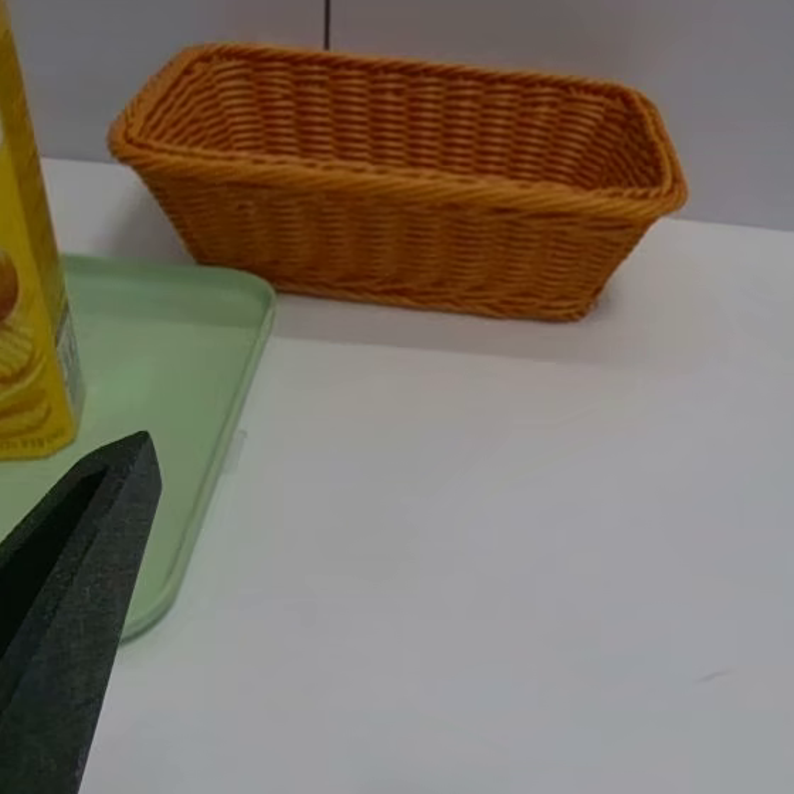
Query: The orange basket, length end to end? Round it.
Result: Roughly 11 inches at its longest.
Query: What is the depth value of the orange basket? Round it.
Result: Looks like 17 inches.
